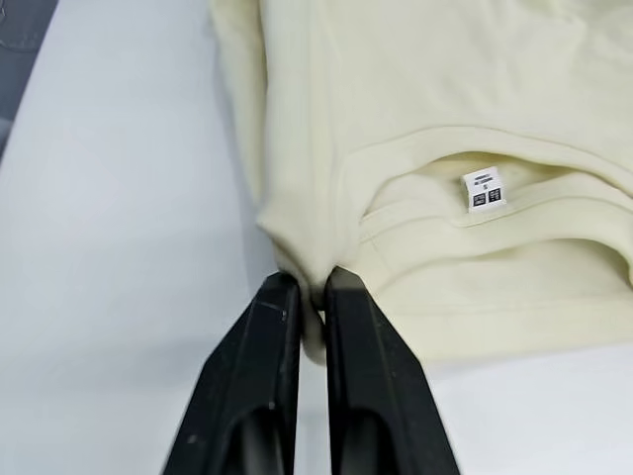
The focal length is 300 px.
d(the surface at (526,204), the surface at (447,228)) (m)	0.041
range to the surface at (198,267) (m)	0.131
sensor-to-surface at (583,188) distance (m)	0.135
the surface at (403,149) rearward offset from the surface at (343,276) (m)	0.060
